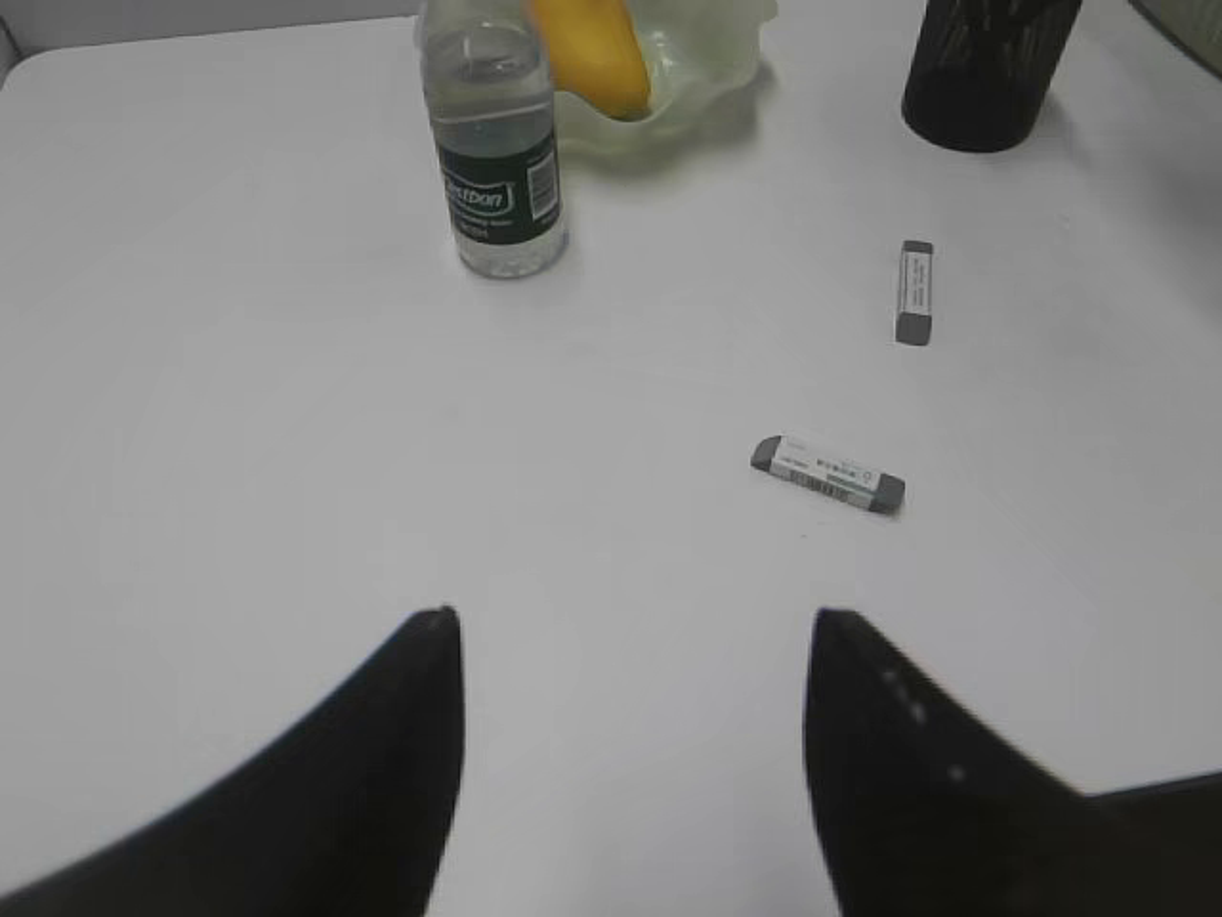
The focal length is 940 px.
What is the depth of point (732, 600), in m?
0.376
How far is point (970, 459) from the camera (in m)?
0.416
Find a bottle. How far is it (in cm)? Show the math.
Location: (485, 75)
Opposite edges: (436, 142), (552, 131)
Size in pixels = √((552 - 436)² + (142 - 131)²) = 117 px
Physical size ≈ 5.4 cm
Distance = focal length × physical size / size in pixels = 940 × 5.4 / 117 = 43.4 cm
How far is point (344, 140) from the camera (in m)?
0.569
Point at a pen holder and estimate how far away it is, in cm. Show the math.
Location: (986, 56)
Opposite edges: (917, 49), (1049, 83)
Size in pixels = √((1049 - 917)² + (83 - 49)²) = 136 px
Physical size ≈ 7.4 cm
Distance = focal length × physical size / size in pixels = 940 × 7.4 / 136 = 51.1 cm
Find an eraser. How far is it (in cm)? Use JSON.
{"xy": [913, 316], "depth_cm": 45.7}
